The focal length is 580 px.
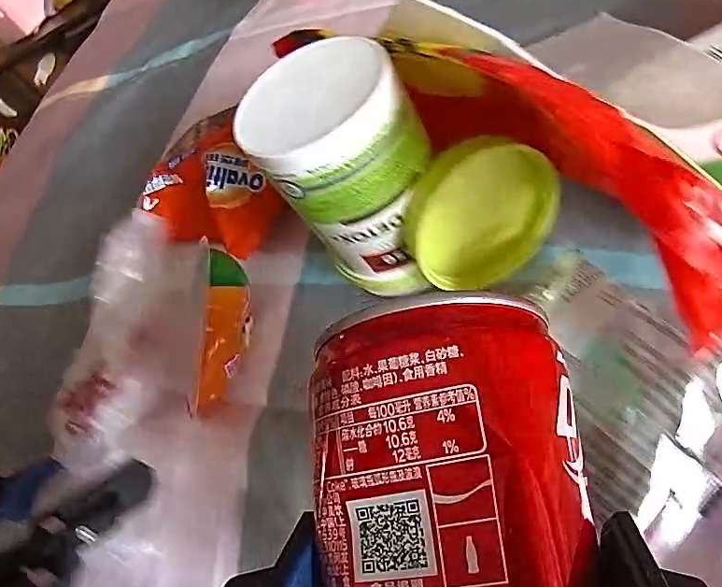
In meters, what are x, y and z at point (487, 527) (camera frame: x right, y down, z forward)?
(0.020, 0.038, 0.086)

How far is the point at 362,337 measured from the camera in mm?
107

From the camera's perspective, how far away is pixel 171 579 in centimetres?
20.5

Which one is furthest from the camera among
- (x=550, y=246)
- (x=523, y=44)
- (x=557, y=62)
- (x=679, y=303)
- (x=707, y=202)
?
(x=523, y=44)

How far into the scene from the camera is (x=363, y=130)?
15.1 cm

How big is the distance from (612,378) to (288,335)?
133mm

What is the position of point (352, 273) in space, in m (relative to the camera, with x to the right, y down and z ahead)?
(-0.003, -0.007, 0.211)

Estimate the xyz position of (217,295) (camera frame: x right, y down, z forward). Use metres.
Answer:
(-0.058, 0.000, 0.227)

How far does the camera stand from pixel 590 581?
3.35 inches

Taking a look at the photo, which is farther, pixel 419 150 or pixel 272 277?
pixel 272 277

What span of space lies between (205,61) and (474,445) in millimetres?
379

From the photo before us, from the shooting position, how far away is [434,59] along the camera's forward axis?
145mm

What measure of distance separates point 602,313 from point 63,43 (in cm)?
105.8

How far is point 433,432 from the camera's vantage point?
9.4 centimetres

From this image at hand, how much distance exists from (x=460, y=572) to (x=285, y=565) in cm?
3.2

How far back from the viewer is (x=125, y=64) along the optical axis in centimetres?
46.3

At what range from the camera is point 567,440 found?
0.315 feet

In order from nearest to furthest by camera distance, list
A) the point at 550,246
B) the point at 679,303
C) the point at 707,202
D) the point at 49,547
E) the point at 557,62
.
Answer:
the point at 707,202, the point at 679,303, the point at 49,547, the point at 550,246, the point at 557,62

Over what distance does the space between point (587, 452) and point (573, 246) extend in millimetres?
88

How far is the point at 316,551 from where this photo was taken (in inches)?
4.11

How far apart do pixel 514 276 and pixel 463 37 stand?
0.095 m

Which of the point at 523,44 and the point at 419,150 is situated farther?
the point at 523,44
